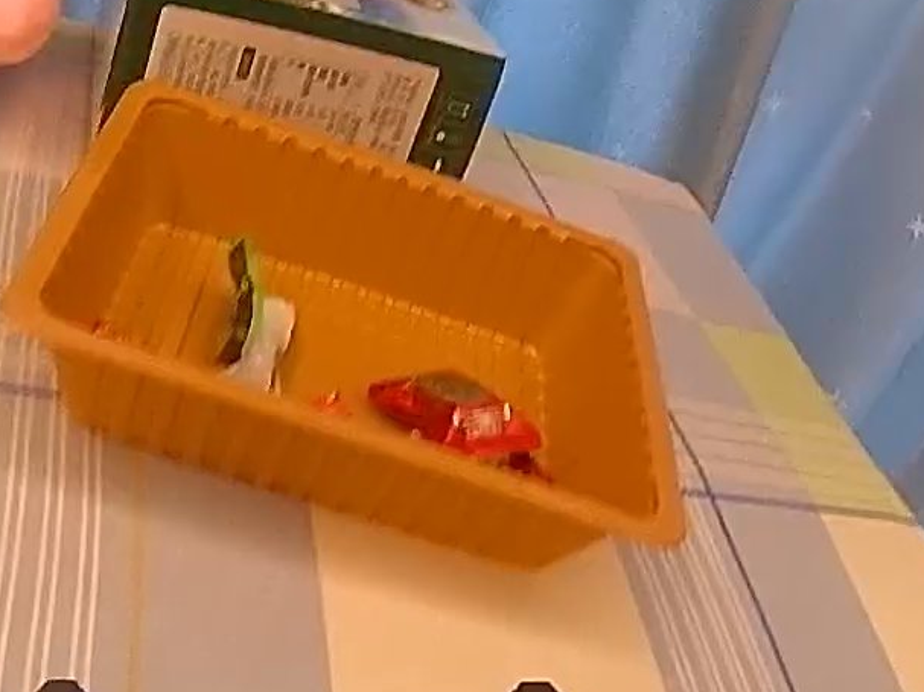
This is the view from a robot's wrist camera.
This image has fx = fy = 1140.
Does the part of the green box near (312, 73) fall inside the right half of the frame? Answer: No.
Which way should a virtual pan shift the view, left or right, so that the white-and-green packet near (254, 329) drifts toward the centre? Answer: Left.
